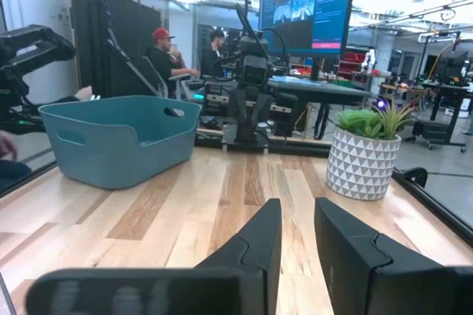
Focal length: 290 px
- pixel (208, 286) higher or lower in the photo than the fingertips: lower
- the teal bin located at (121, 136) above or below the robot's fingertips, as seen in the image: above
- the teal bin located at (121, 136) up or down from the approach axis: down
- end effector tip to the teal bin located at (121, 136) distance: 42 cm
